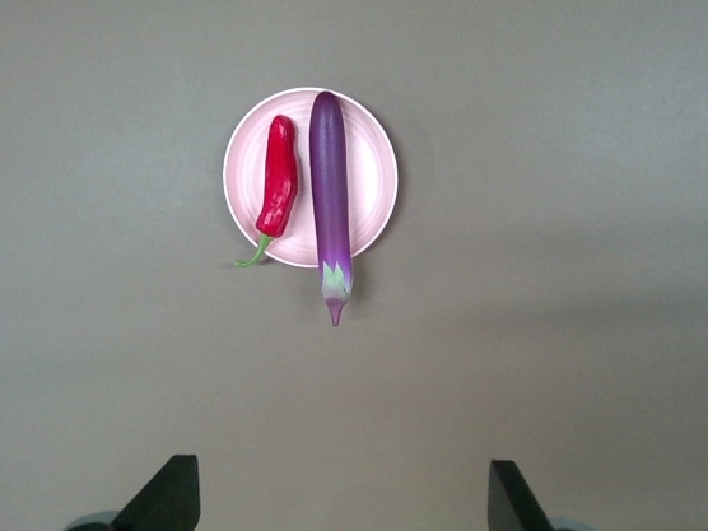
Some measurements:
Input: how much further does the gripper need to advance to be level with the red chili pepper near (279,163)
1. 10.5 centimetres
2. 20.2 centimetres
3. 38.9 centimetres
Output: 3
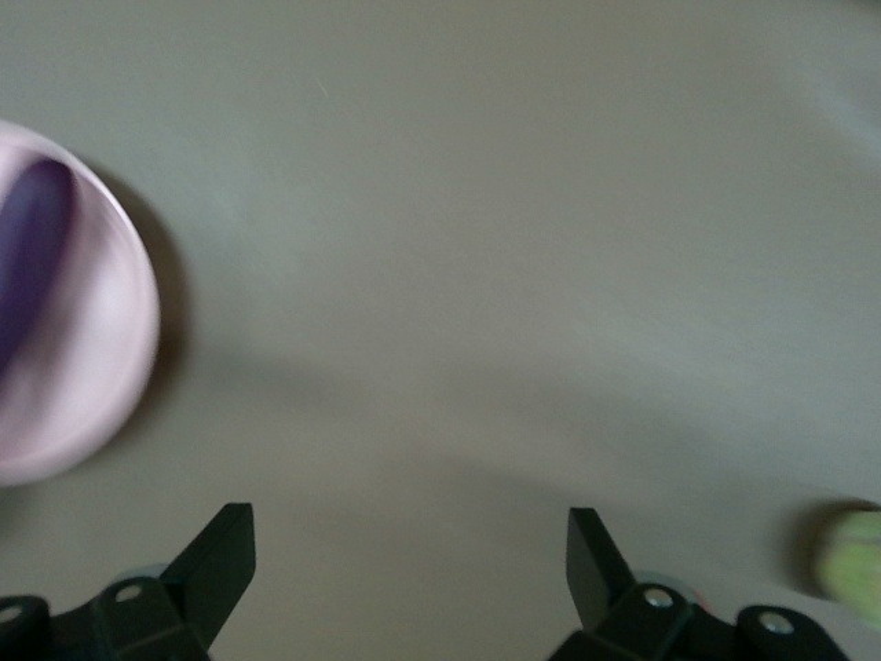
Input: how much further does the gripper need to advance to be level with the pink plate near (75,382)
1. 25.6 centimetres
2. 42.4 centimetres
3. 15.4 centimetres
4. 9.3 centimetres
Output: 3
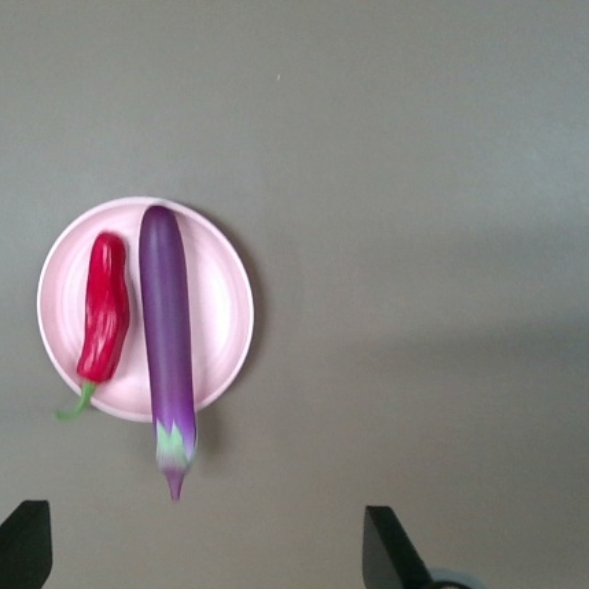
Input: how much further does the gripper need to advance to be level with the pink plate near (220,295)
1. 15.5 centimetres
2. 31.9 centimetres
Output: 2
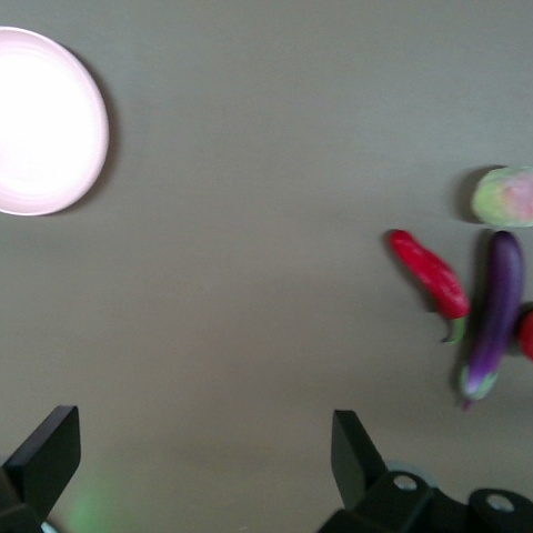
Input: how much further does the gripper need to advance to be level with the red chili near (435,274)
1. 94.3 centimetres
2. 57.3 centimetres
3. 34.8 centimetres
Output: 3
